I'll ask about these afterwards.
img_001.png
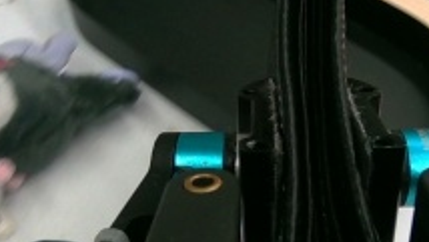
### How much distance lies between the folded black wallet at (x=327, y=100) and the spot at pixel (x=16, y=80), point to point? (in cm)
Approx. 16.9 cm.

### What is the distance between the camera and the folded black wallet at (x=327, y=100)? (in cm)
Approx. 9.2 cm.

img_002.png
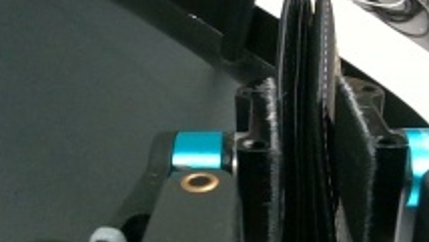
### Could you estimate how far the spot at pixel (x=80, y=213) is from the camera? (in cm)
Approx. 16.9 cm.

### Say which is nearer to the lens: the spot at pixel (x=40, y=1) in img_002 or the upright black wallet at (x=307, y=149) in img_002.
The upright black wallet at (x=307, y=149) in img_002.

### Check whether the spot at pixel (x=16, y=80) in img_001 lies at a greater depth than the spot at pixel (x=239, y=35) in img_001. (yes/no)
No.

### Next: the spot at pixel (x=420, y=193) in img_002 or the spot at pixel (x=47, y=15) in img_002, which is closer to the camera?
The spot at pixel (x=420, y=193) in img_002.

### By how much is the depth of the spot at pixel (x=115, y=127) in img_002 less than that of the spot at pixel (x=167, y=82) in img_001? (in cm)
6.9 cm.

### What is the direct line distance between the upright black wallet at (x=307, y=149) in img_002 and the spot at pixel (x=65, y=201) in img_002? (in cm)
Approx. 10.8 cm.

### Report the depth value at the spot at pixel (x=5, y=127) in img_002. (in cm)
Approx. 18.7 cm.

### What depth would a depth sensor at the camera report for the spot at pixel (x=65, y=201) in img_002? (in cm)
Approx. 17.1 cm.

